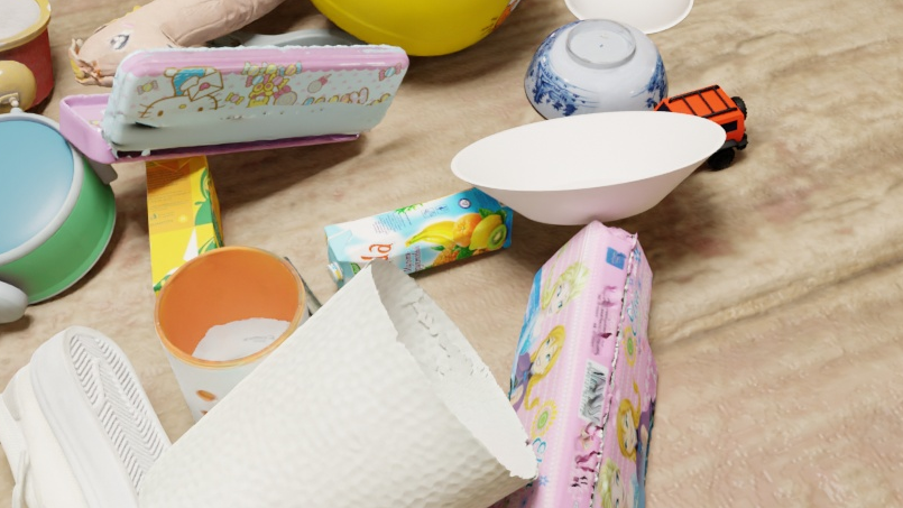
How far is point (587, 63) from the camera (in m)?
0.775
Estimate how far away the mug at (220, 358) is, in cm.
59.6
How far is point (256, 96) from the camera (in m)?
0.663
